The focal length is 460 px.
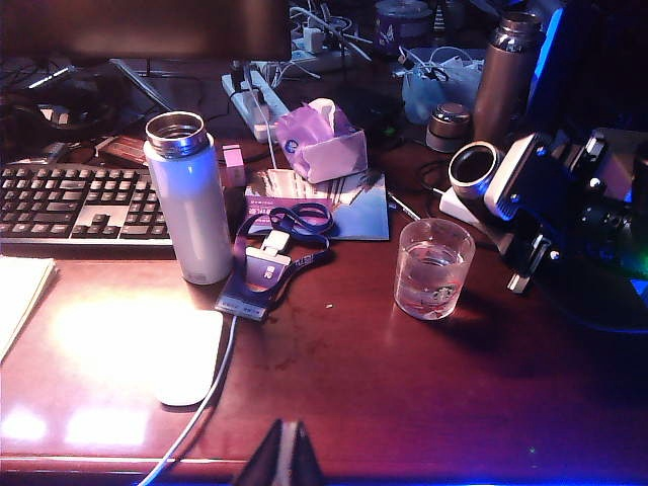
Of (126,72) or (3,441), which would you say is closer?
(3,441)

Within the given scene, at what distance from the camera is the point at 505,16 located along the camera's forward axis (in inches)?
25.13

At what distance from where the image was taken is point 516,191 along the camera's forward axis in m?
0.393

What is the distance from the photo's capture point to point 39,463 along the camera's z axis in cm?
40.6

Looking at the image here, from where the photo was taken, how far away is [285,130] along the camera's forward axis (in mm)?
701

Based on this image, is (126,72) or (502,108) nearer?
(502,108)

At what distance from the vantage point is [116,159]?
714 mm

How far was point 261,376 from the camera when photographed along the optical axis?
47.3cm

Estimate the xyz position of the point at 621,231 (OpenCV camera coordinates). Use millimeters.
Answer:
(248, -11, 397)

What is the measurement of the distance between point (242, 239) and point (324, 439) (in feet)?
0.927

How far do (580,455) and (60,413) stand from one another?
489 mm

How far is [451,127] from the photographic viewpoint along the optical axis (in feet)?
2.453

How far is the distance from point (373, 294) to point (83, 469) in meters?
0.336

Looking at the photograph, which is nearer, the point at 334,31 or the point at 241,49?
the point at 241,49

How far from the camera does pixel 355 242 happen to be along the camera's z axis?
62.0 cm

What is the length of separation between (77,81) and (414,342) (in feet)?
2.352

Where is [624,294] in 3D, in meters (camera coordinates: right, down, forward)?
(0.358, 0.061, 0.567)

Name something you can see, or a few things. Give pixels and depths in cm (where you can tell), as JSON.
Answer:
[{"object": "blue lanyard badge", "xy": [269, 274], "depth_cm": 56.5}, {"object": "keyboard", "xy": [70, 203], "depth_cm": 61.6}, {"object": "glass cup", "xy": [434, 267]}]
